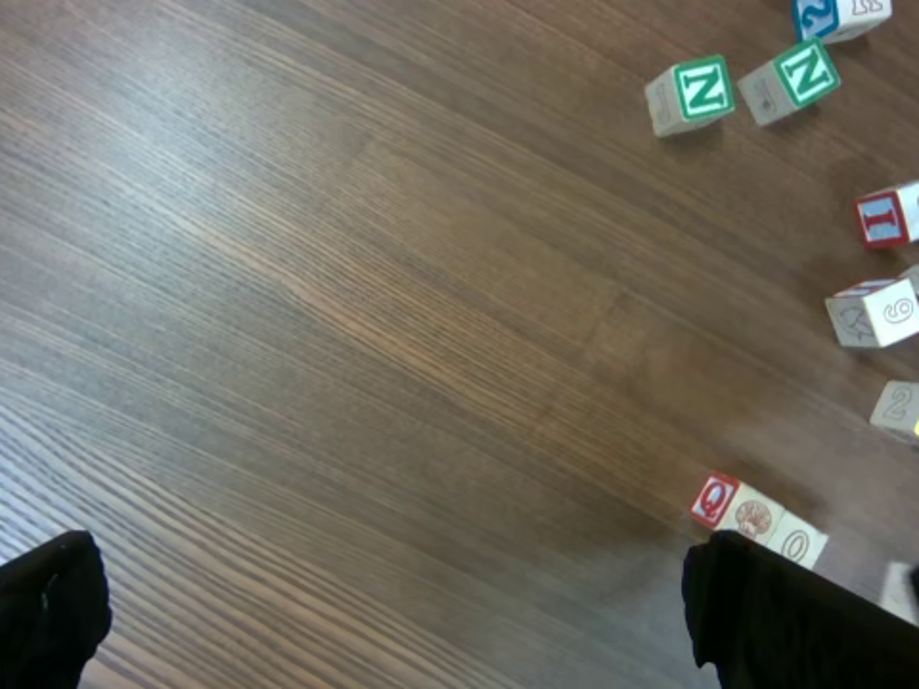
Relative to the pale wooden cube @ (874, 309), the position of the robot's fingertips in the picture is lower.
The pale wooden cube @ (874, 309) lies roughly 13.9 in from the fingertips.
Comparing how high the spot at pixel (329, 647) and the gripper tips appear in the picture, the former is lower.
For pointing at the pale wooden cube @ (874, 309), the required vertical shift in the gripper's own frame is down.
